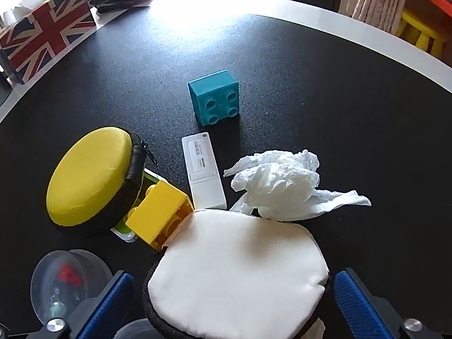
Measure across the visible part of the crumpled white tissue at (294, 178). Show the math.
True size ≈ 4.0 cm
Opposite edges: (289, 151), (303, 220)
Size in the image = sqrt((303 - 289)^2 + (220 - 151)^2) = 70 px
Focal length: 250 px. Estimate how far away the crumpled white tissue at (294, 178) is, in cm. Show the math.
Distance = focal length * true size / size in the image = 250 * 4.0 / 70 = 14.3 cm
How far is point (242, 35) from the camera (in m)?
0.245
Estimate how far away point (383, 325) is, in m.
0.067
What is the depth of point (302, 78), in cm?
20.6
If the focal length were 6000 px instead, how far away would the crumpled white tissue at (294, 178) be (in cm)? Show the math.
Distance = focal length * true size / size in the image = 6000 * 4.0 / 70 = 342.9 cm
